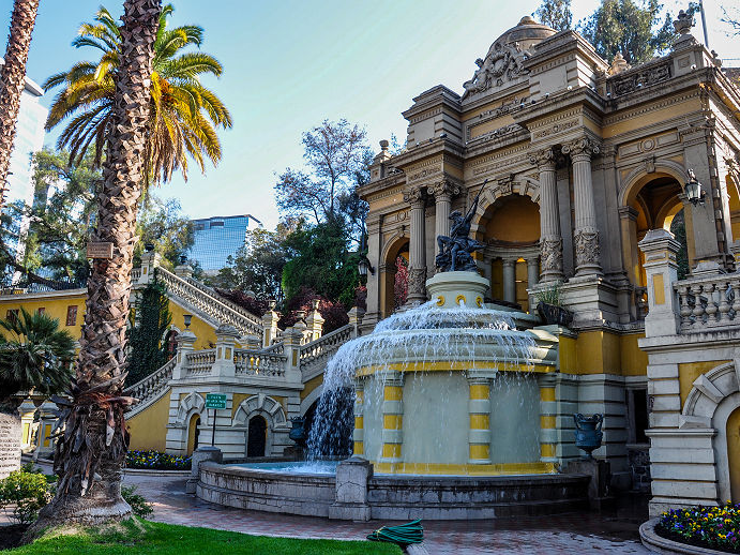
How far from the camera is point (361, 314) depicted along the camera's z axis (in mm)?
27722

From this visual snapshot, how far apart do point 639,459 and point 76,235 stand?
3795 centimetres

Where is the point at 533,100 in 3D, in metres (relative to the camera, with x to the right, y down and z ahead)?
(5.71, -6.17, 22.22)

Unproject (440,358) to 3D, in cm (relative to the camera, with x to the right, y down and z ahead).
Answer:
(141, 161, 1280)

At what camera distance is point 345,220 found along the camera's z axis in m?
45.3

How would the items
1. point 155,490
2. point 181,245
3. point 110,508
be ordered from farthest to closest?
point 181,245 → point 155,490 → point 110,508

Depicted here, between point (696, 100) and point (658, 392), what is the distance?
38.9 ft

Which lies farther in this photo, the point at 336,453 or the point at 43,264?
the point at 43,264

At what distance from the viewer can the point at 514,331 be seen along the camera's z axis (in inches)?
552

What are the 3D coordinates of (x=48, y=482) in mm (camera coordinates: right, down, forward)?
(-4921, 3144, 9983)

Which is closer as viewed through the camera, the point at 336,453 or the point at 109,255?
the point at 109,255

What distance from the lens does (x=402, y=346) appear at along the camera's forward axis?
13104 mm

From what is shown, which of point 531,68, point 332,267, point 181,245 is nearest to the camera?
point 531,68

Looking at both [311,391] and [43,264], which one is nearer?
[311,391]

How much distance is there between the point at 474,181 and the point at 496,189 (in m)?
1.12

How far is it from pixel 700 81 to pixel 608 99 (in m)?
2.98

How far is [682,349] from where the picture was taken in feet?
34.4

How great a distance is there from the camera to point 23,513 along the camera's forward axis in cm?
869

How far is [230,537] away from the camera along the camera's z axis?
8.37 meters

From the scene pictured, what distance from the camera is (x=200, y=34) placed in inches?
861

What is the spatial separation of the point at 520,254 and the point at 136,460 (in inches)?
604

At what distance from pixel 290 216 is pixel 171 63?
27.1 metres

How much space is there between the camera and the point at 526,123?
21.6 m
